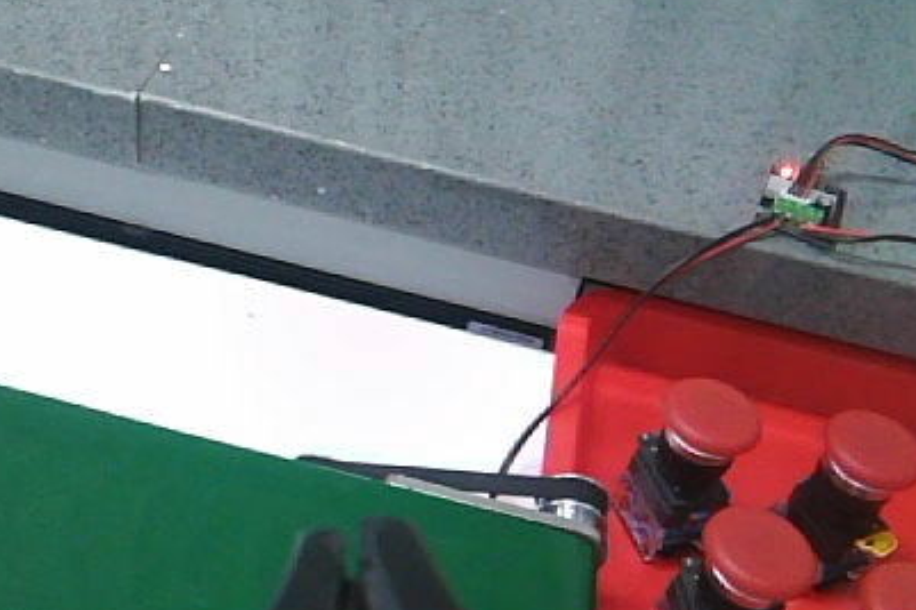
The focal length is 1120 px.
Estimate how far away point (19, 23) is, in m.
0.544
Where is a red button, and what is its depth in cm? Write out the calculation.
Position in the image: (711, 419)
Edge pixels: (665, 420), (759, 420)
Size in the image = 759 - 665 = 94 px
Actual size ≈ 3.5 cm
Depth = focal length × actual size / size in the image = 1120 × 3.5 / 94 = 41.7 cm
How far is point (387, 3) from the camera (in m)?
0.611
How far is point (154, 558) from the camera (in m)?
0.362
